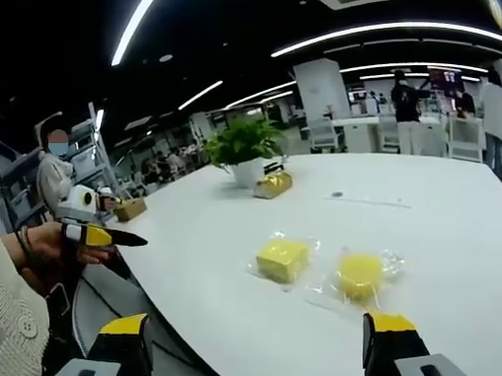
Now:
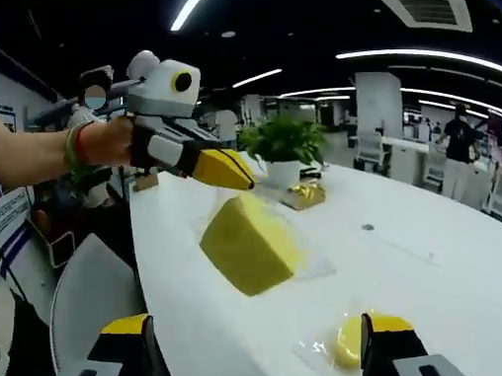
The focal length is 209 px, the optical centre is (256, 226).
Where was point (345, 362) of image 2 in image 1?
[355, 295]
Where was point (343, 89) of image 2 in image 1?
[284, 85]
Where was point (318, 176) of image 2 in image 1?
[281, 167]
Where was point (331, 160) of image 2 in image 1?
[289, 152]
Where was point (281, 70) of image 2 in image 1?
[221, 82]
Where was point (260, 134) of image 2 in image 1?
[220, 141]
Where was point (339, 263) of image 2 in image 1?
[320, 226]
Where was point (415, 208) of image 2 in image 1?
[375, 169]
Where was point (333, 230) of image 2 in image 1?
[307, 204]
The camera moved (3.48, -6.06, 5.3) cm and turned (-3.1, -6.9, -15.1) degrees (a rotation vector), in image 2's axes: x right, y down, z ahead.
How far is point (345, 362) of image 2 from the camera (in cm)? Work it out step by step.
Same point in image 1: (355, 295)
Lens distortion: too large to triangulate
Depth by eye ≈ 23.4 cm
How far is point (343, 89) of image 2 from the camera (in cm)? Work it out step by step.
Same point in image 1: (284, 85)
Lens distortion: too large to triangulate
Depth by eye ≈ 438.0 cm
